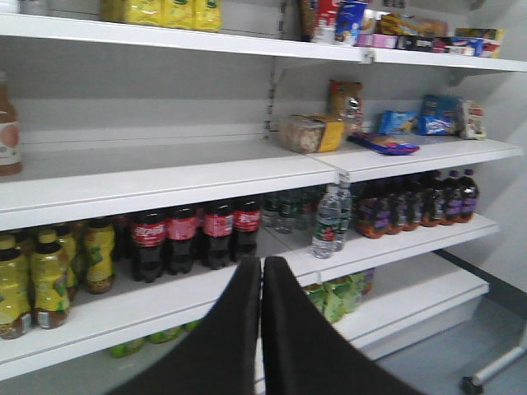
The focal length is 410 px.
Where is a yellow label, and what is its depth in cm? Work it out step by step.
Location: (182, 20)
Endpoints: (163, 13), (193, 14)
Size in the image = √((193 − 163)² + (14 − 13)²) = 30 px
Real size ≈ 5.7 cm
Depth = focal length × real size ÷ size in the image = 410 × 5.7 ÷ 30 = 77.9 cm
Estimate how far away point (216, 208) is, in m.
1.030
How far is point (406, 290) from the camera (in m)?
1.534
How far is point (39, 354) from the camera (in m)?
0.760
